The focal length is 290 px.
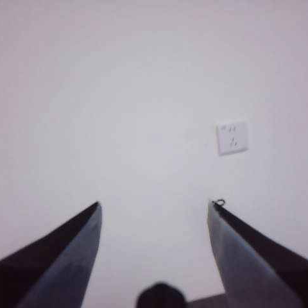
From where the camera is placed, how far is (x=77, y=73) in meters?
0.774

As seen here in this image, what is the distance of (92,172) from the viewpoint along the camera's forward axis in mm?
813

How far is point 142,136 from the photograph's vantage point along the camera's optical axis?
81.3 cm

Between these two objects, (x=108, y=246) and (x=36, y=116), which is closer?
(x=36, y=116)

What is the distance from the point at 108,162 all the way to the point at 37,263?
0.741 m

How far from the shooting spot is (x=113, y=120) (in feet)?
2.621

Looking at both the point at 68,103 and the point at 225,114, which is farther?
the point at 225,114

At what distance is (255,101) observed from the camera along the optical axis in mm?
836

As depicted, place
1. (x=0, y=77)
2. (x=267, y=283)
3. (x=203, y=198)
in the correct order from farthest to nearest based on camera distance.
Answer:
1. (x=203, y=198)
2. (x=0, y=77)
3. (x=267, y=283)

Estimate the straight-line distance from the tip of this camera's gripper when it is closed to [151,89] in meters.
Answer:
0.696

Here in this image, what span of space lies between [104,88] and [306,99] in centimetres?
58.9

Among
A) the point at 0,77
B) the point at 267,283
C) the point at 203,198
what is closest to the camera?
the point at 267,283

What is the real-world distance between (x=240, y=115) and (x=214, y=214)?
0.763 m

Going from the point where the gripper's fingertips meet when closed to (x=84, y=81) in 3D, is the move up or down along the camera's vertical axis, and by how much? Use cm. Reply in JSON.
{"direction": "up", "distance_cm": 22.1}

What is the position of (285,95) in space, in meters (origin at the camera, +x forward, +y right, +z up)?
(0.844, 0.385, 0.172)

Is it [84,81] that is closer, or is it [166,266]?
[84,81]

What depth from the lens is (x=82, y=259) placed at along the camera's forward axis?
105 mm

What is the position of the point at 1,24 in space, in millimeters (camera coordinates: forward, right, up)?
(740, -388, 329)

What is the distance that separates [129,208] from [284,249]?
0.774 m

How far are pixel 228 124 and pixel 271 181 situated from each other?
0.734ft

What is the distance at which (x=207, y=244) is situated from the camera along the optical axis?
893 mm

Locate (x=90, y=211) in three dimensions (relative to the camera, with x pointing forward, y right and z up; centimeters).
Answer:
(11.6, -2.5, -2.3)

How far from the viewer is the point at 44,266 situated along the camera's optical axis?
78 millimetres

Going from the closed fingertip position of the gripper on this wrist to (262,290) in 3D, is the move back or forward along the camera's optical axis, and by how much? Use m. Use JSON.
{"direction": "back", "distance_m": 0.050}

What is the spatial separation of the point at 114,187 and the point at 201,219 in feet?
0.919

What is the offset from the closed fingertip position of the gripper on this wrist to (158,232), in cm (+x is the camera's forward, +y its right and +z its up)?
(73.6, 1.3, -21.1)

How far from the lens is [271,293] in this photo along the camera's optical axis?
7.8 centimetres
